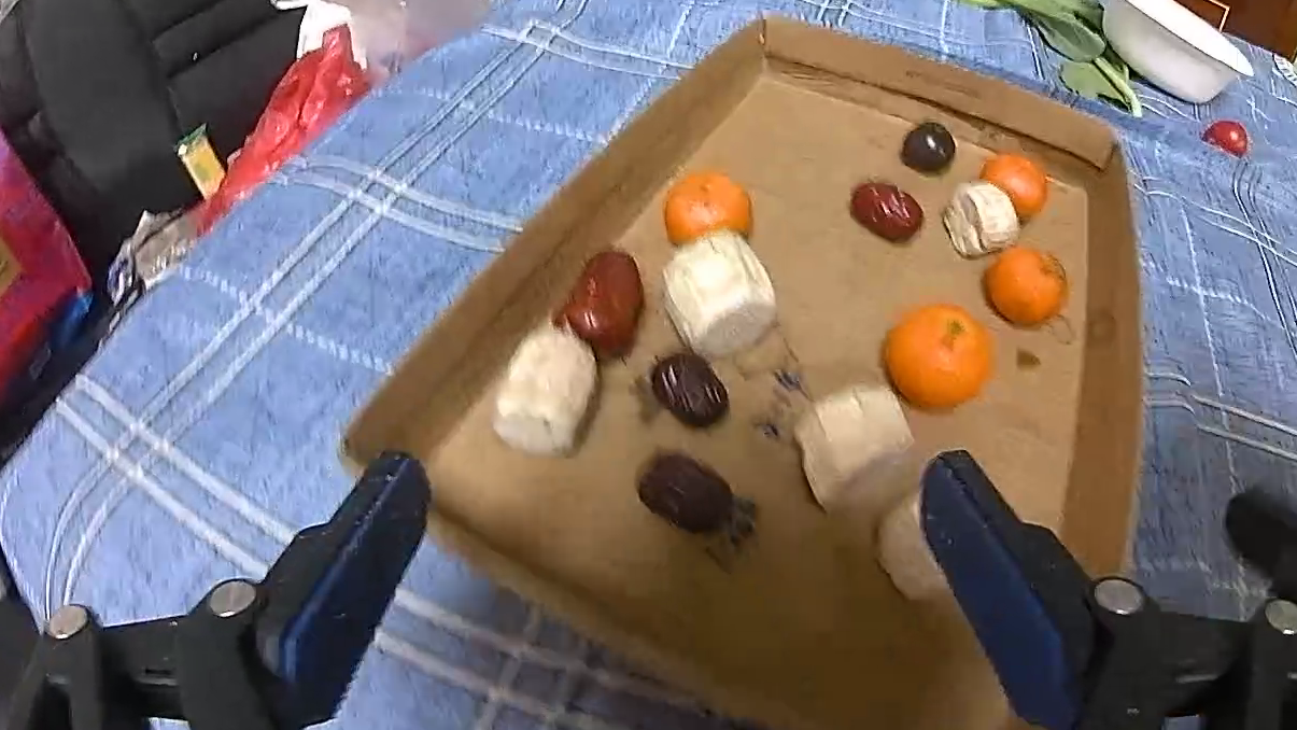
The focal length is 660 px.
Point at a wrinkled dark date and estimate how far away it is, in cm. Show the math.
Pixel: (603, 310)
Edge pixels: (575, 281), (638, 318)
Apparent span = √((638 - 575)² + (318 - 281)²) = 73 px
Physical span ≈ 2.4 cm
Distance = focal length · physical span / apparent span = 660 · 2.4 / 73 = 21.7 cm
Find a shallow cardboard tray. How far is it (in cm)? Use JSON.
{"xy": [794, 636], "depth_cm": 15.9}
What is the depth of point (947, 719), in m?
0.14
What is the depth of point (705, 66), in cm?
30.2
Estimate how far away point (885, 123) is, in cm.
33.3
